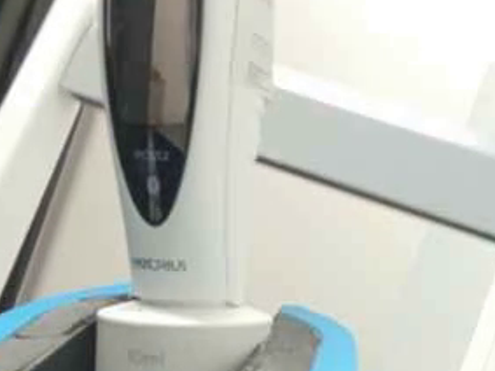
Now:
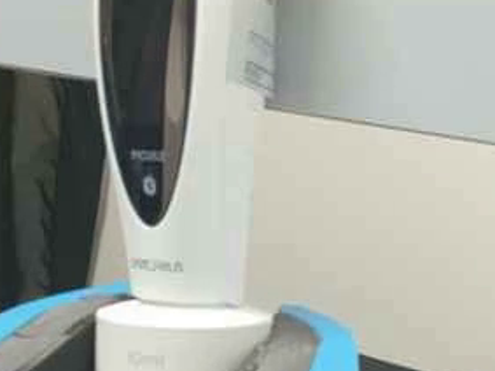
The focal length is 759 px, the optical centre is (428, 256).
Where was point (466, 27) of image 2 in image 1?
[362, 141]
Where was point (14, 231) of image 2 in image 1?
out of view
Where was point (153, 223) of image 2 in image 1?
moved
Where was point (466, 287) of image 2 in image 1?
out of view
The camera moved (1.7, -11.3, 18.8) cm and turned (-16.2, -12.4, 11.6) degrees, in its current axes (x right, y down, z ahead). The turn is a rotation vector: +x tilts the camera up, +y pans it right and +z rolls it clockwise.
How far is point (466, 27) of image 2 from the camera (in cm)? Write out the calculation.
In image 1: (362, 141)
Lens distortion: small
Corrected for the turn = (362, 141) rotated by (16.2, 12.4, -11.6) degrees = (481, -94)
Disparity in y = -94 - 27 = -121 px
Pixels from centre = -94 - 256 = -350 px
Depth = (focal length * move down - pixels from centre * move ahead) / disparity = (759 * (-11.3) - (-350) * 18.8) / (-121) = (-8576.7 - (-6580)) / (-121) = -1996.7 / (-121) = 16.5 cm
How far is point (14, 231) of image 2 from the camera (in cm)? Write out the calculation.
In image 1: out of view, so can't triangulate
Depth ~ 108.0 cm
